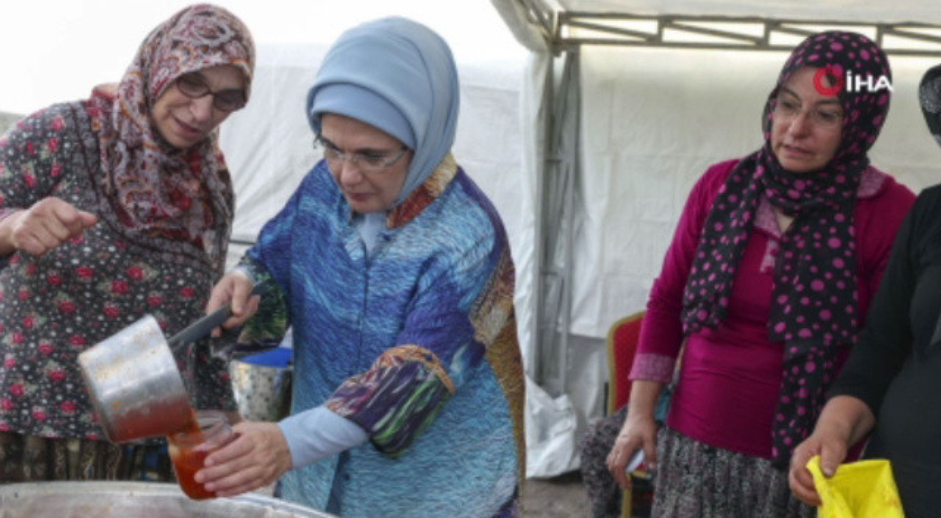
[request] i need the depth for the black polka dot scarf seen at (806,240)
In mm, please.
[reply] Looks like 2939 millimeters.
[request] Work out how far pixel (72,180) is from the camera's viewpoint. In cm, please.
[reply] That's 292 centimeters.
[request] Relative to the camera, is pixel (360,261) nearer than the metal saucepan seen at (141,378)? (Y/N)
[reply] N
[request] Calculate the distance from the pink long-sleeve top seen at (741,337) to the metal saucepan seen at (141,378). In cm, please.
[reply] About 136 centimeters, straight-line.
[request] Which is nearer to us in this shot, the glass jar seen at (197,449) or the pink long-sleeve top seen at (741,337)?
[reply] That's the glass jar.
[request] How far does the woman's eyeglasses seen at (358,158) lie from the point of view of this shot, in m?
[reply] The camera is 2.42 meters from the woman's eyeglasses seen at (358,158).
